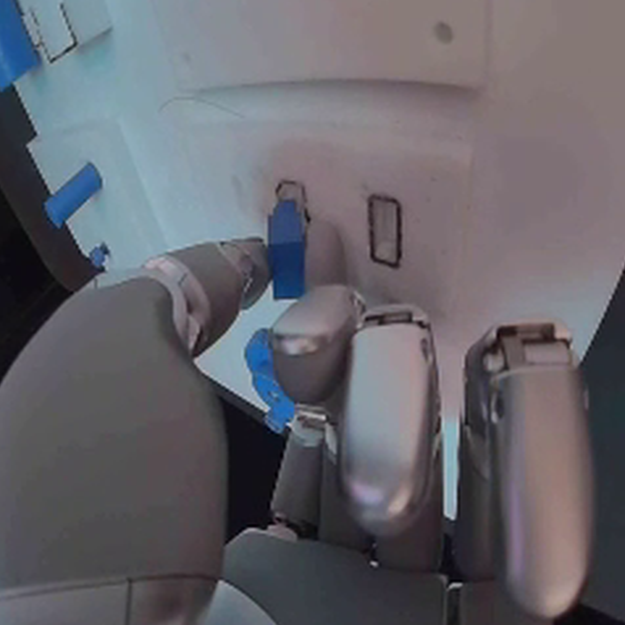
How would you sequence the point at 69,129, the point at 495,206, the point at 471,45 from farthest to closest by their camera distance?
the point at 69,129
the point at 495,206
the point at 471,45

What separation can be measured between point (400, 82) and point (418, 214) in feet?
0.109

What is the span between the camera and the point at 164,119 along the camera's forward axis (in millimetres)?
155

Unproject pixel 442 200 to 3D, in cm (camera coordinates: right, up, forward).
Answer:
(4.0, 2.7, 10.6)

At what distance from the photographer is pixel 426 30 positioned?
0.079 meters

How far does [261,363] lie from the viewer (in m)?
0.220

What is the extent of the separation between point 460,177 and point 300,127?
55mm

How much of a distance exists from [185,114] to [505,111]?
0.129 m

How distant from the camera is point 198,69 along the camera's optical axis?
0.119m

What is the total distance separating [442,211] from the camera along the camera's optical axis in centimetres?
10.8

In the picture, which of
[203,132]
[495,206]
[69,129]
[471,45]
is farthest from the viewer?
[69,129]

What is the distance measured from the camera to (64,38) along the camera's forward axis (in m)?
0.121

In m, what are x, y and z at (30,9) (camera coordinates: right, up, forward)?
(-0.147, 0.137, 0.127)

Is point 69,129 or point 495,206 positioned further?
point 69,129

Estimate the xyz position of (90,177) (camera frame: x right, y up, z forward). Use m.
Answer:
(-0.136, 0.070, 0.190)

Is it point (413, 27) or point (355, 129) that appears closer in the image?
point (413, 27)

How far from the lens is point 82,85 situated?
6.64 inches

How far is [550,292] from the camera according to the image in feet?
0.350

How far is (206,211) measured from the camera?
17.4 centimetres

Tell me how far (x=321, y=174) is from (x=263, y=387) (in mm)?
137

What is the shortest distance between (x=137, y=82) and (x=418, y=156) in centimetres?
13.5

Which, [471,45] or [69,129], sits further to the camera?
[69,129]

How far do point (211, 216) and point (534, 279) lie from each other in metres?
0.142
